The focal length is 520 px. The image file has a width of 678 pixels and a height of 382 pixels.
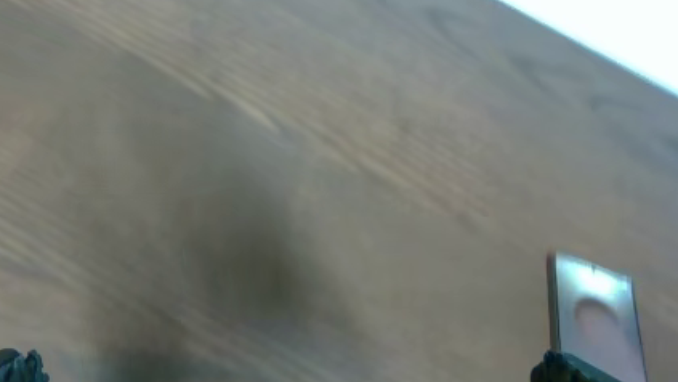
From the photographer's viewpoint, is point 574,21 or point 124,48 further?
point 574,21

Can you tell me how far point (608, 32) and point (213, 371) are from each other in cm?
60.2

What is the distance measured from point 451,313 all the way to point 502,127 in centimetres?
21.6

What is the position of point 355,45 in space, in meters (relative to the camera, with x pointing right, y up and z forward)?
(0.014, 0.138, 0.502)

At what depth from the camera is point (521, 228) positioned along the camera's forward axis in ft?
1.500

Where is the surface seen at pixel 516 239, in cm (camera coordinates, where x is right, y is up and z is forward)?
(14.6, -4.1, 44.8)

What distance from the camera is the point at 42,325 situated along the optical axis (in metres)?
0.273

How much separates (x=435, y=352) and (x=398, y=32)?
1.056 ft

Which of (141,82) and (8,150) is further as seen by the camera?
(141,82)

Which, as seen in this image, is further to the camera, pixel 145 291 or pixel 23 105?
pixel 23 105

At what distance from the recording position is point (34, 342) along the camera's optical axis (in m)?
0.267

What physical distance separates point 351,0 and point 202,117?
9.16 inches

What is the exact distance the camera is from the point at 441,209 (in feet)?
1.423

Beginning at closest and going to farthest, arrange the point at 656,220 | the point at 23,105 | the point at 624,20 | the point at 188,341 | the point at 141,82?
the point at 188,341 → the point at 23,105 → the point at 141,82 → the point at 656,220 → the point at 624,20

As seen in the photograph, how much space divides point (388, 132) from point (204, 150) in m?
0.165

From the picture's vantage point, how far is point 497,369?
1.228 ft

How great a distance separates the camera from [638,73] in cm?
67.6

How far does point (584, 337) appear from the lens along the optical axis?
41.2cm

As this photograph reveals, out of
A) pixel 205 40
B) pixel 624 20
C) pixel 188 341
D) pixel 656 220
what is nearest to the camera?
pixel 188 341

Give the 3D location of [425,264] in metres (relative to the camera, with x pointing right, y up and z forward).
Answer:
(0.063, -0.055, 0.397)

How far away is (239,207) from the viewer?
14.18 inches

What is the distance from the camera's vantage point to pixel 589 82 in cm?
62.1

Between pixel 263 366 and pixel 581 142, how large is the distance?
0.411m
